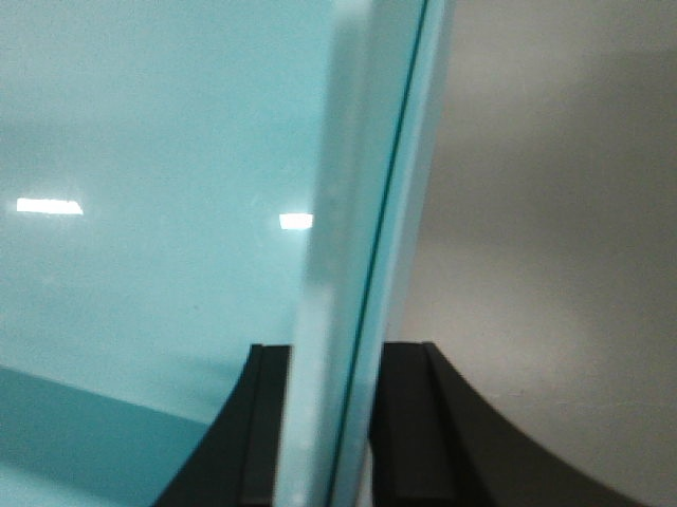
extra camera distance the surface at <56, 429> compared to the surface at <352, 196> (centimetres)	11.3
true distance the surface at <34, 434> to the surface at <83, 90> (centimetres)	12.4
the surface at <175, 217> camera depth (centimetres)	18.5
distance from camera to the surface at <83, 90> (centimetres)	19.9
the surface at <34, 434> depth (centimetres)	18.0
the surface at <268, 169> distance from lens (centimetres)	17.5
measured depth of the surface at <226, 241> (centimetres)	18.2
